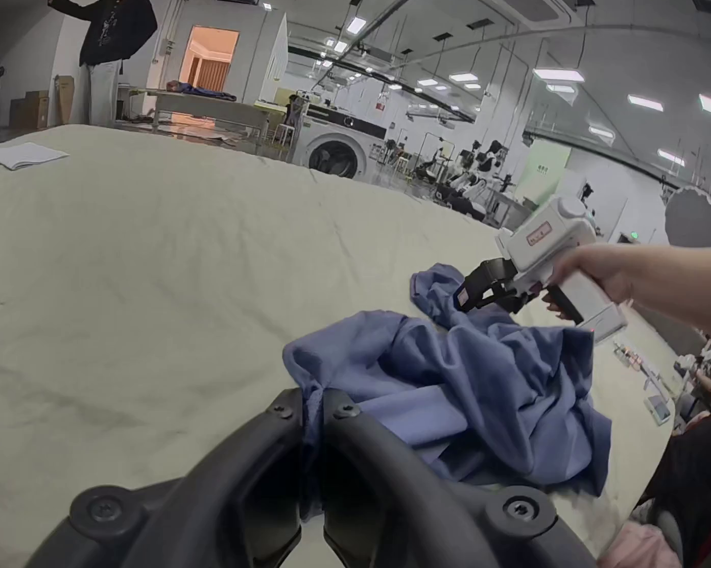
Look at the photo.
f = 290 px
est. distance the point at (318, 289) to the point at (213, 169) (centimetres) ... 46.6
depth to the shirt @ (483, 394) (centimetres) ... 17.3
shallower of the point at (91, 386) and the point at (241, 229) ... point at (91, 386)
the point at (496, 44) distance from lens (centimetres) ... 531.7
